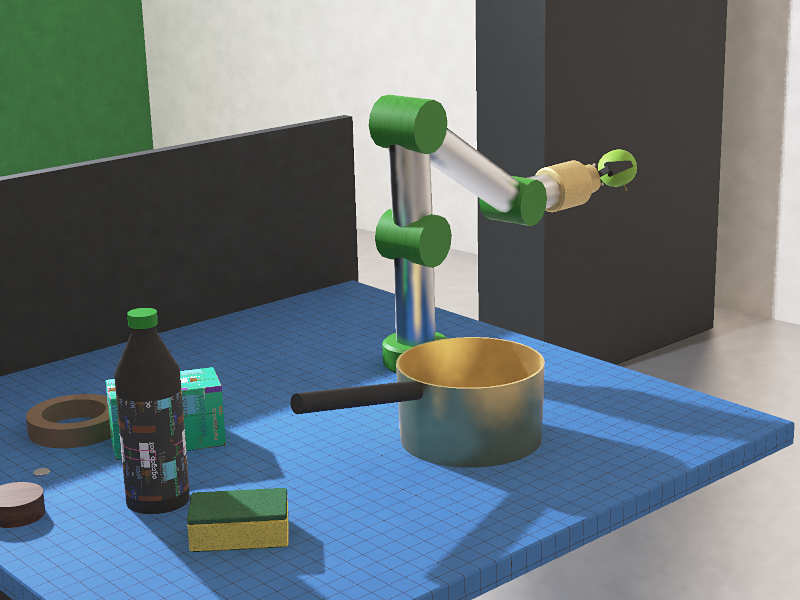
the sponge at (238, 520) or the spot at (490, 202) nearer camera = the sponge at (238, 520)
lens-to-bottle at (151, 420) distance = 4.8ft
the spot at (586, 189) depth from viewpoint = 7.0ft
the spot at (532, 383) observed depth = 5.2ft
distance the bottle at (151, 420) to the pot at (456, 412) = 1.1ft
